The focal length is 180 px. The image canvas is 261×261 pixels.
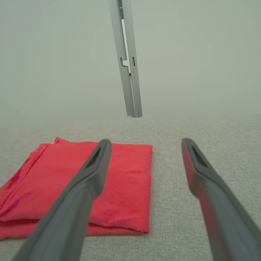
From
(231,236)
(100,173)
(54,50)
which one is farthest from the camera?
(54,50)

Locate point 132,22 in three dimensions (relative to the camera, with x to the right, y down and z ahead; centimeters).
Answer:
(1.0, -40.6, 66.7)

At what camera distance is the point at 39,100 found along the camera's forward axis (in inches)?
36.71

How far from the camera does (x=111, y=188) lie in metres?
0.239

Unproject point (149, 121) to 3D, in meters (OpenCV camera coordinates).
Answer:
(0.052, -0.023, 0.473)

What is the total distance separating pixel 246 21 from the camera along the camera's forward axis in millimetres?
582

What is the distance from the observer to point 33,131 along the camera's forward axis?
508 millimetres

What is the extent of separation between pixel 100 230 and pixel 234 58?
721 mm

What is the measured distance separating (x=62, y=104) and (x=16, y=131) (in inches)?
15.84

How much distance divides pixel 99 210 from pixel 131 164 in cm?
8.2

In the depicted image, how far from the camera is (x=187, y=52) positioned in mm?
671

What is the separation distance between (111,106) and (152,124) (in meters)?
0.450

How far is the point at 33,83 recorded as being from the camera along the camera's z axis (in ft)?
2.930

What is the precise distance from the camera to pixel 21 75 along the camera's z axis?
885mm

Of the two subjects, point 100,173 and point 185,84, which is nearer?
point 100,173

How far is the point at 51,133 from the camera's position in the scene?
0.484m

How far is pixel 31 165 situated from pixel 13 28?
775mm

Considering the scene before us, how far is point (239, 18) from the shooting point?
1.914ft

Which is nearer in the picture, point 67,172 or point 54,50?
point 67,172

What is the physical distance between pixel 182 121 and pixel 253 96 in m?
0.458

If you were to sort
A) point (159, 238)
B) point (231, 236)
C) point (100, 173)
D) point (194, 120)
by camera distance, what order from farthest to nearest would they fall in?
1. point (194, 120)
2. point (159, 238)
3. point (100, 173)
4. point (231, 236)

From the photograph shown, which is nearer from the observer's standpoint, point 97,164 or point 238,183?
point 97,164

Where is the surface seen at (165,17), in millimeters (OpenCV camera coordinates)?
(127, -410, 632)
